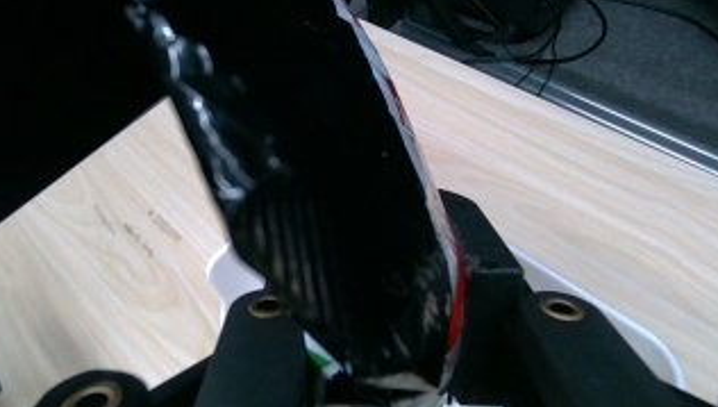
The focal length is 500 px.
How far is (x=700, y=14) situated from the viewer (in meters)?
1.410

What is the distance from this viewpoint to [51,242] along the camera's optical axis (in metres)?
0.445

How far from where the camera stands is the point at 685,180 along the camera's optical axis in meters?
0.393

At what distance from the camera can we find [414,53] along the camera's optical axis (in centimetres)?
51.6

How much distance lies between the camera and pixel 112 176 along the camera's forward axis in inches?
18.84

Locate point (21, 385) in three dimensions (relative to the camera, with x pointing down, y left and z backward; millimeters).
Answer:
(141, 262, -372)

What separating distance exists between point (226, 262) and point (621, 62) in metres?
1.382

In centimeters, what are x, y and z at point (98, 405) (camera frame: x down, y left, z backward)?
(2.4, 3.1, -5.8)

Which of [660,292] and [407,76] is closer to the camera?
[660,292]

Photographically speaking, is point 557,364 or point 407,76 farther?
point 407,76

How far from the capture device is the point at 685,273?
35.3cm

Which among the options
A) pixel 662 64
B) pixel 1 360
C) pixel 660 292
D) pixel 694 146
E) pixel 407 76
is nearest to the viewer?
pixel 660 292

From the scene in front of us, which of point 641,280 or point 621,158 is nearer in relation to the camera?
point 641,280

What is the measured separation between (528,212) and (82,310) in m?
0.372

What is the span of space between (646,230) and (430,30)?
1.283 meters

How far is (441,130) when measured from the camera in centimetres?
45.4

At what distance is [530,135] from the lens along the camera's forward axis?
1.437ft

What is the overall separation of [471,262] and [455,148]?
1.226 ft

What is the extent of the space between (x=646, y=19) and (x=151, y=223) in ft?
4.976

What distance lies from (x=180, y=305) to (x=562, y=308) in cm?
36.6

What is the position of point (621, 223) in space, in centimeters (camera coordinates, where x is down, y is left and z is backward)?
(1.5, -19.7, -38.0)

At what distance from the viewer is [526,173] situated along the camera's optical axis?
0.416 metres

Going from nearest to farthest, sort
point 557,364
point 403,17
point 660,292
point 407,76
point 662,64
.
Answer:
point 557,364
point 660,292
point 407,76
point 662,64
point 403,17
